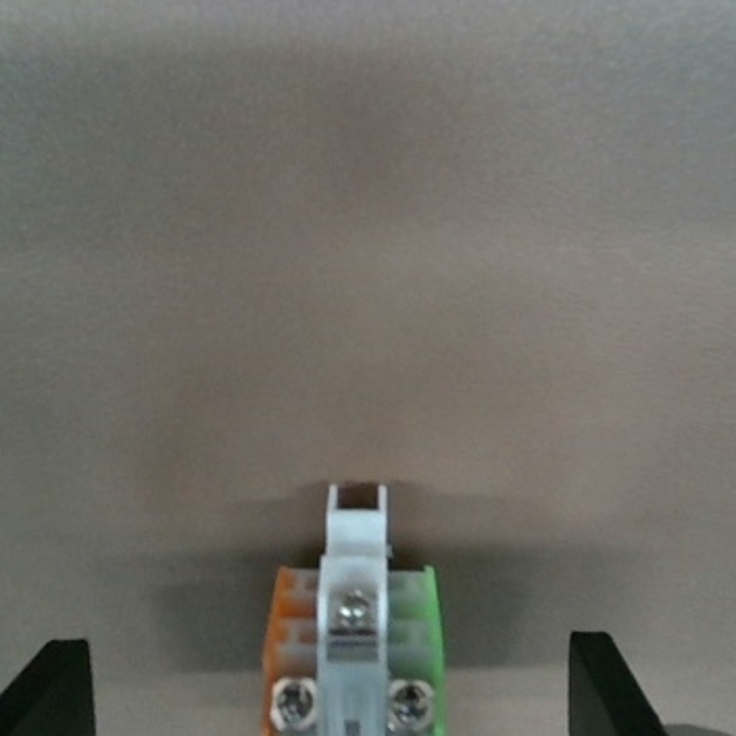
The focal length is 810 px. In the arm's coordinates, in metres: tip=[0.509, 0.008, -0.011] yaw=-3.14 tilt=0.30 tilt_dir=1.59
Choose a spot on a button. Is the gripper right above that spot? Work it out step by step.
Button: at (353, 674)
Going straight down, the gripper lands at: (335, 654)
Gap right in the picture: about 0.006 m
Gap up in the picture: about 0.027 m (measured in the arm's xy plane; from this camera angle, the point appears below the landing spot)
Picture right, in the arm's axes = (cos(yaw), sin(yaw)) = (cos(-3.14), sin(-3.14)) = (-1.000, -0.002)
Picture up, in the arm's axes = (-sin(yaw), cos(yaw)) = (0.002, -1.000)
Move = gap right * picture right + gap up * picture up = 0.006 * (-1.000, -0.002) + 0.027 * (0.002, -1.000) = (-0.006, -0.027) m
New position = tip + move = (0.509, 0.008) + (-0.006, -0.027) = (0.503, -0.019) m
Length of the move = sqrt((-0.006)^2 + (-0.027)^2) = 0.028 m
Lined up (within 0.02 m)? 0.028 >= 0.02, so no
